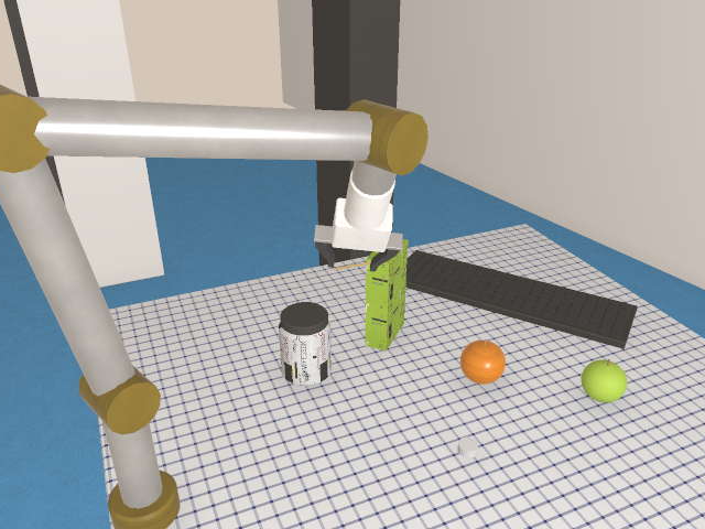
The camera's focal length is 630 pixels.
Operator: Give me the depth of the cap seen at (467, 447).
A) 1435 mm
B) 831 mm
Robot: B
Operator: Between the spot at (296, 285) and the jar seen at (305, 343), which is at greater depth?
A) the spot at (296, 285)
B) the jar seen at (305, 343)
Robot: A
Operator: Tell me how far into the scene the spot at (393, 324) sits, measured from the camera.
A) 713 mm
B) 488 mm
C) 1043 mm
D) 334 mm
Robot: C
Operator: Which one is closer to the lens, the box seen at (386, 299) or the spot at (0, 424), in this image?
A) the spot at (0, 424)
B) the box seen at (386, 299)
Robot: B
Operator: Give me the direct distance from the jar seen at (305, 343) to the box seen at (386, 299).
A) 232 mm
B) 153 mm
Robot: B
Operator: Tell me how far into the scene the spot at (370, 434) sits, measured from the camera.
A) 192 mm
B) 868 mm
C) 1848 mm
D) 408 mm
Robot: B
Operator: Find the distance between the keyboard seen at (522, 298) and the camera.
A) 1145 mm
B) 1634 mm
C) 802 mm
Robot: A
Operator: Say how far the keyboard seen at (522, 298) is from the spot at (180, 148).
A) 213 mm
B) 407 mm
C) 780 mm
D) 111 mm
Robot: C
